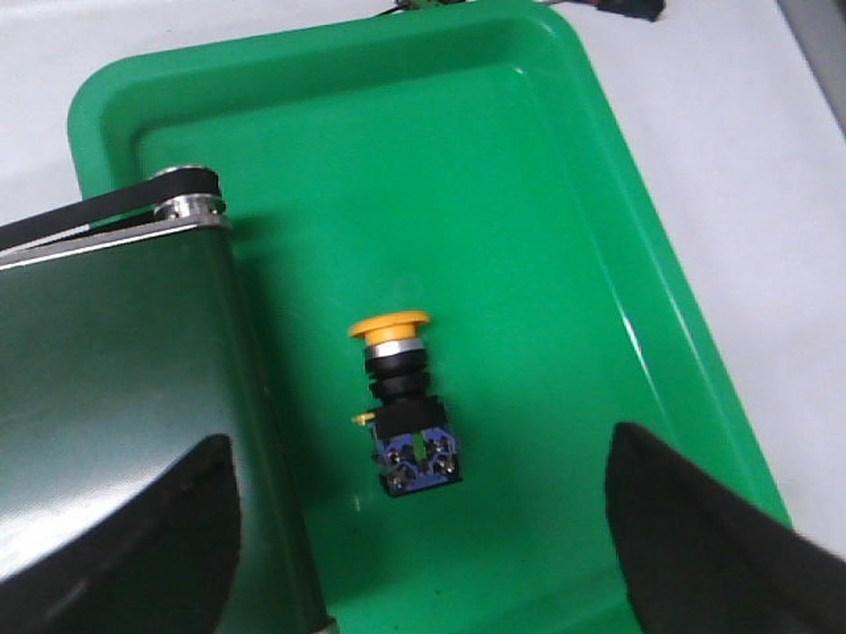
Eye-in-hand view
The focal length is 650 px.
- Does the green tray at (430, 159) lie closer than 200 mm to the tips of the claw? Write 1 for yes and 0 for no.
- 0
